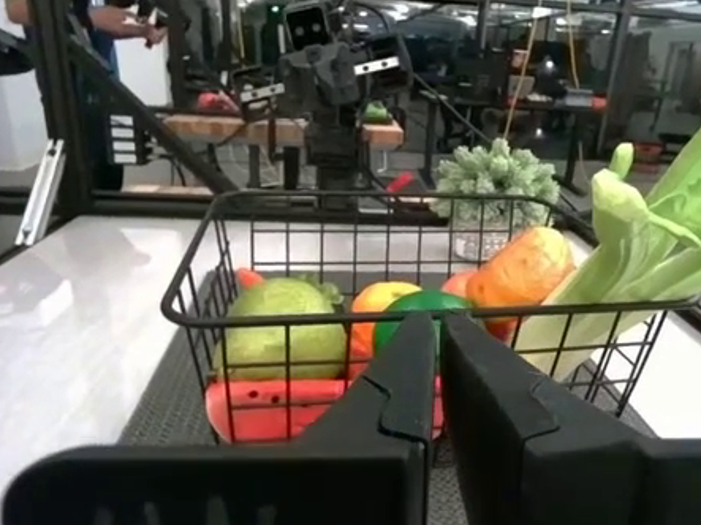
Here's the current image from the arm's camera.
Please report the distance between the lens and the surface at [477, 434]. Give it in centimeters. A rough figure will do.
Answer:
8 centimeters
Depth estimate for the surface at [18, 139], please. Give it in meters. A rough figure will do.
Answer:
3.77 meters
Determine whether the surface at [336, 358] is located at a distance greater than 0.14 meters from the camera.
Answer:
yes
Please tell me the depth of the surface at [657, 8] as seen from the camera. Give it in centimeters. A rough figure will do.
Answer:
426 centimeters
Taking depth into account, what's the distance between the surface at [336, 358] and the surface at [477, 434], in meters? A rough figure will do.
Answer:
0.22 meters
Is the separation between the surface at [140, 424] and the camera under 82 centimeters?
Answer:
yes
